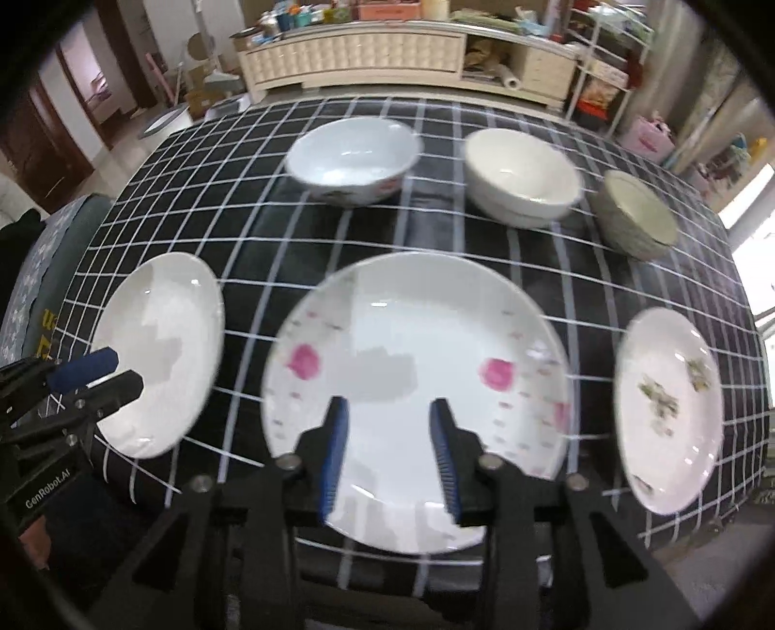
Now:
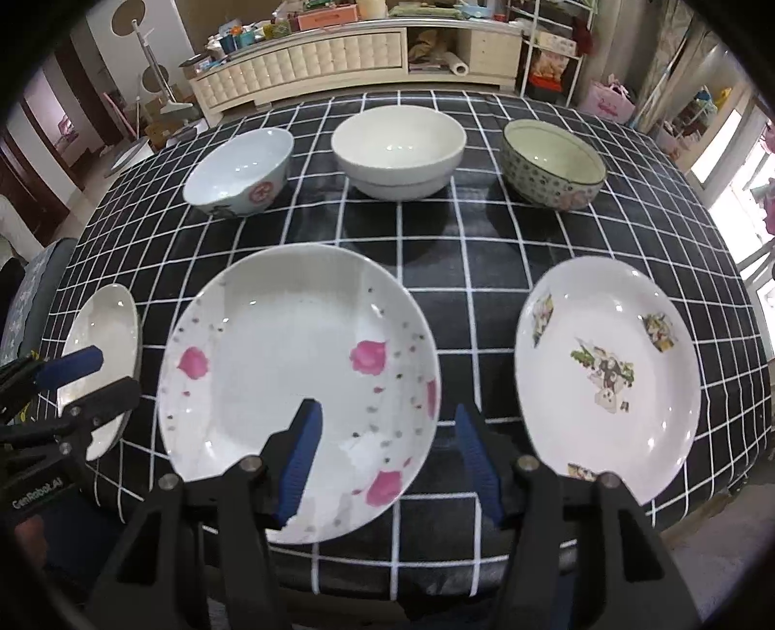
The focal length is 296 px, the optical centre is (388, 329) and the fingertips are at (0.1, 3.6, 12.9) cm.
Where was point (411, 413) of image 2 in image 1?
[538, 429]
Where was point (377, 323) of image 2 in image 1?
[506, 344]
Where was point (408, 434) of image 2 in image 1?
[535, 447]
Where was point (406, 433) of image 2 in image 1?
[532, 446]
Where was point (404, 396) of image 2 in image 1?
[532, 413]
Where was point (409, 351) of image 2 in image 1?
[538, 374]
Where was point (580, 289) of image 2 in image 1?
[653, 335]
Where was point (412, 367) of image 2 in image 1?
[541, 389]
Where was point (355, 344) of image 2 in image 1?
[484, 361]
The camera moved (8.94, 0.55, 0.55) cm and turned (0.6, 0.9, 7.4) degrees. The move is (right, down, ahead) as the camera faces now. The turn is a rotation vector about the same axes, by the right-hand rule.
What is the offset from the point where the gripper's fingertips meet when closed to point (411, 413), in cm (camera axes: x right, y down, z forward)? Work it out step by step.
In image 1: (538, 429)
Lens distortion: too large to triangulate
Depth by eye: about 16.2 cm
Right of the camera: about 1.3 cm
Down from the camera: about 4.8 cm
Offset = (right, down, depth) - fingertips = (1.3, 4.8, 16.2) - (0.1, 3.6, 12.9) = (1.2, 1.2, 3.3) cm
Between the fingers? no
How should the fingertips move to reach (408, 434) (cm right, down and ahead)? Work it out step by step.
In image 1: (535, 447)
Lens distortion: too large to triangulate
Depth by eye: about 15.6 cm
Right of the camera: about 1.1 cm
Down from the camera: about 5.8 cm
Offset = (right, down, depth) - fingertips = (1.1, 5.8, 15.6) - (0.1, 3.6, 12.9) = (1.0, 2.2, 2.7) cm
Between the fingers? no
